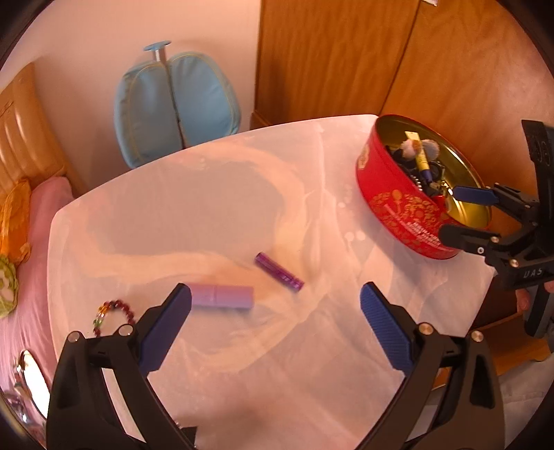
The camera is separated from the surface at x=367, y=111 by 50.6 centimetres.
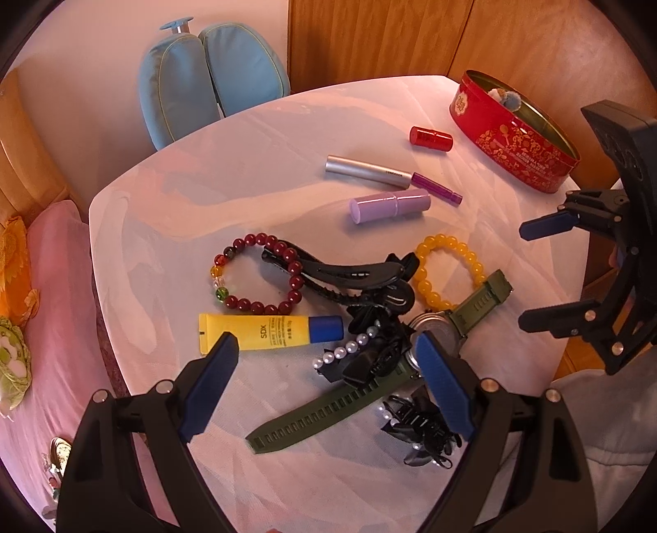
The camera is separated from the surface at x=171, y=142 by 48.5 centimetres.
